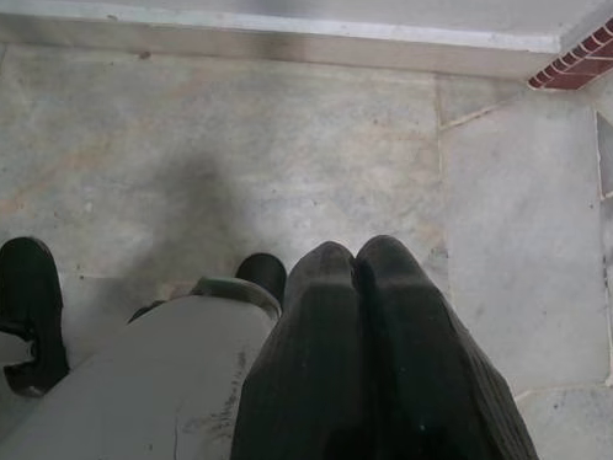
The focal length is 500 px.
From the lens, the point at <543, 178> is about 25.5 inches away.
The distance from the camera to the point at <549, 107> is 25.5 inches.
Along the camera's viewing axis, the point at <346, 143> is 25.1 inches out.
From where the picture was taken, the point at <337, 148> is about 25.1 inches away.
